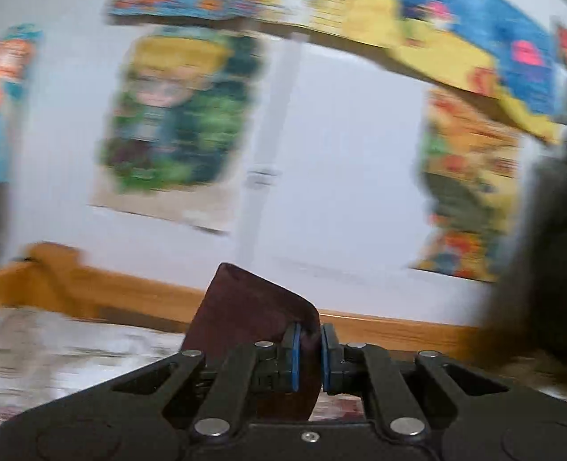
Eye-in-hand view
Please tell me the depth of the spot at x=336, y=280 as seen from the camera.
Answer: 23.3 in.
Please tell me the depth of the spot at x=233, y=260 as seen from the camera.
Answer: 22.5 in.
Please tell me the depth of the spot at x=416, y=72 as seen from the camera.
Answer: 22.6 in.
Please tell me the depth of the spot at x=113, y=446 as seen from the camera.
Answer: 1.9 in.
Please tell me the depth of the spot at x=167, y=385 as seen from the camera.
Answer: 3.0 in.
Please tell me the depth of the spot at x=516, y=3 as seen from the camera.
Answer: 23.1 in.
